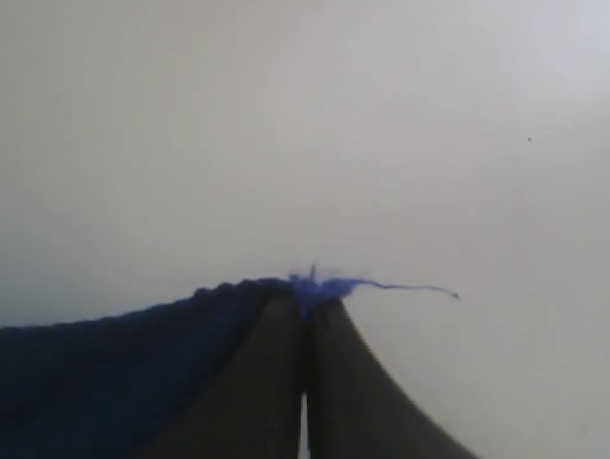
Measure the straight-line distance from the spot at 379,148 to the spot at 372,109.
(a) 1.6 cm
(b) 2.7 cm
(a) 1.6 cm
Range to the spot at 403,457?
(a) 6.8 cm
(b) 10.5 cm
(a) 6.8 cm
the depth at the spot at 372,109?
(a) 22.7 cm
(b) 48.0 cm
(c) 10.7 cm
(a) 22.7 cm
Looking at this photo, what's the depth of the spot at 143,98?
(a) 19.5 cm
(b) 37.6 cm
(a) 19.5 cm
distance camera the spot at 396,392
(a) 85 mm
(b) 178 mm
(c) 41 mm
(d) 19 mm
(a) 85 mm
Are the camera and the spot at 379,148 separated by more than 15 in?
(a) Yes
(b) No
(b) No
